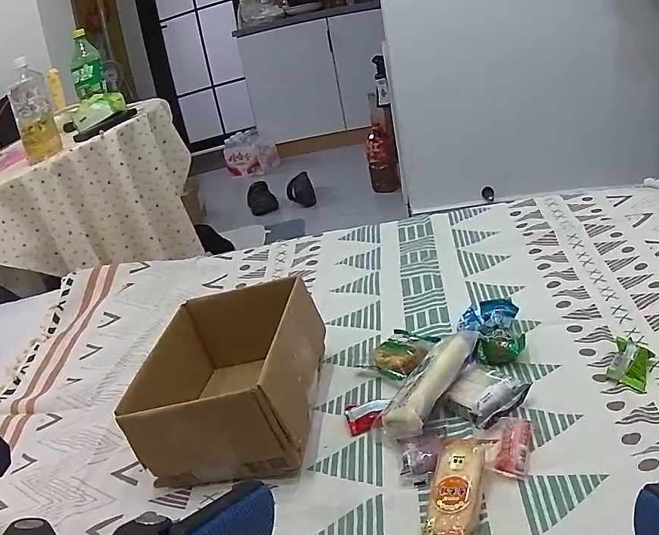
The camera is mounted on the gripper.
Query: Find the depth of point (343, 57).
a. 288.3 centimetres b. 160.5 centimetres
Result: a. 288.3 centimetres
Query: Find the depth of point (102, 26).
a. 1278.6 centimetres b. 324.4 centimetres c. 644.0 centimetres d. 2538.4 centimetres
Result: b. 324.4 centimetres
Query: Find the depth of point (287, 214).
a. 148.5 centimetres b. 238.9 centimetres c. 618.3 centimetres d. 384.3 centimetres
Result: b. 238.9 centimetres
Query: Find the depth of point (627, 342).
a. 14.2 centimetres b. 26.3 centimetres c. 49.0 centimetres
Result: c. 49.0 centimetres
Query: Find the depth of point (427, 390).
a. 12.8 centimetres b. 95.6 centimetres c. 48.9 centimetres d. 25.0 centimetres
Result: c. 48.9 centimetres
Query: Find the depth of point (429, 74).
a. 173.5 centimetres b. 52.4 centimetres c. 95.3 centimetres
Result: a. 173.5 centimetres
